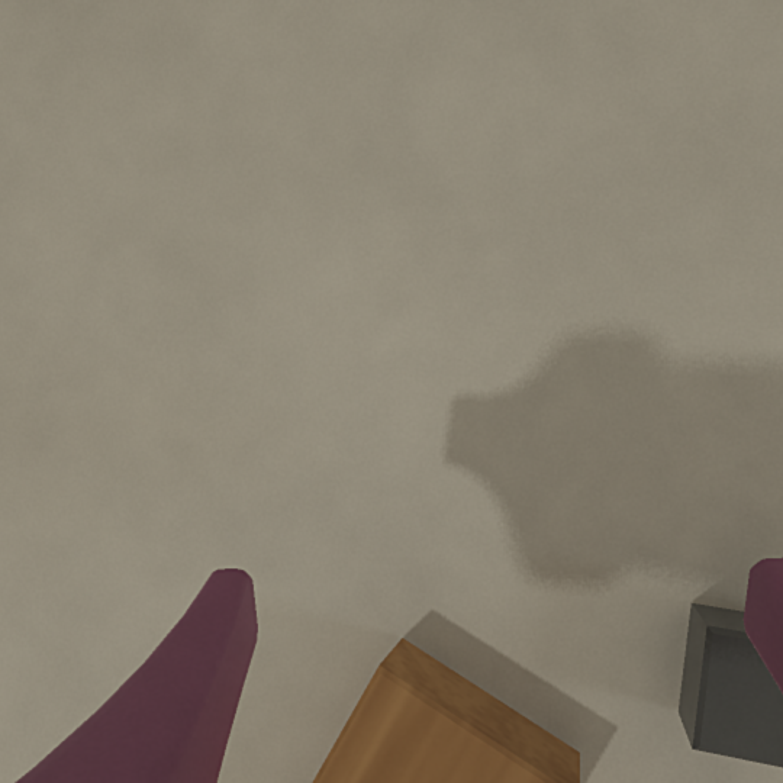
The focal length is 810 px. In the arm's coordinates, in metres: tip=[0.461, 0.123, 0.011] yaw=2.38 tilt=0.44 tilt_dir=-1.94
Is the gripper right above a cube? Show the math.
Cube: at (737, 696)
Going straight down, the gripper lands at: (526, 539)
Error right in the picture ≈ 0.040 m
Error up in the picture ≈ -0.026 m
Picture right, in the arm's axes = (cos(yaw), sin(yaw)) = (cos(2.38), sin(2.38)) = (-0.724, 0.690)
Picture up, in the arm's axes = (-sin(yaw), cos(yaw)) = (-0.690, -0.724)
Move = error right × picture right + error up × picture up = 0.040 × (-0.724, 0.690) + (-0.026) × (-0.690, -0.724) = (-0.011, 0.046) m
Goal = tip + move = (0.461, 0.123) + (-0.011, 0.046) = (0.450, 0.169) m
Distance to move = √((-0.011)² + 0.046²) = 0.047 m
Lined up (within 0.02 m)? 0.047 ≥ 0.02, so no
